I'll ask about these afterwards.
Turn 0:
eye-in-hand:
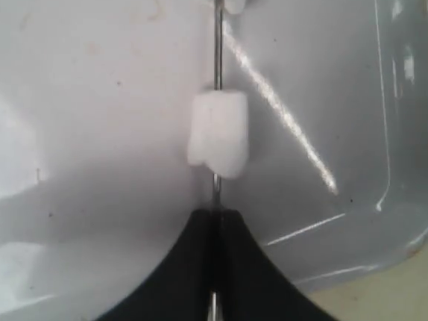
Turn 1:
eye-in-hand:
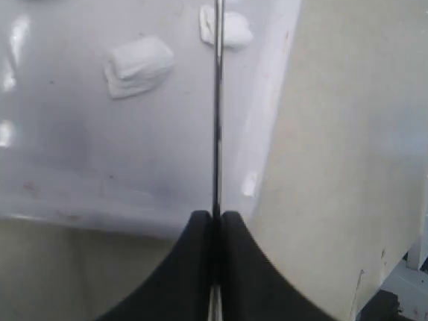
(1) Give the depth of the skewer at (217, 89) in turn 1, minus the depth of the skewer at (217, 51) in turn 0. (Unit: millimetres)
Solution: 89mm
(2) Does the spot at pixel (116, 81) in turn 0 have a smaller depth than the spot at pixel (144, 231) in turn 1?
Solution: yep
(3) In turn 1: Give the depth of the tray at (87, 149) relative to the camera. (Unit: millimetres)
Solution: approximately 141mm
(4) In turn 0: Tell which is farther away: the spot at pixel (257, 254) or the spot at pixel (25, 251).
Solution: the spot at pixel (25, 251)
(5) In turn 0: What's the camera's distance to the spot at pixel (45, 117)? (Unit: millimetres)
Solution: approximately 107mm
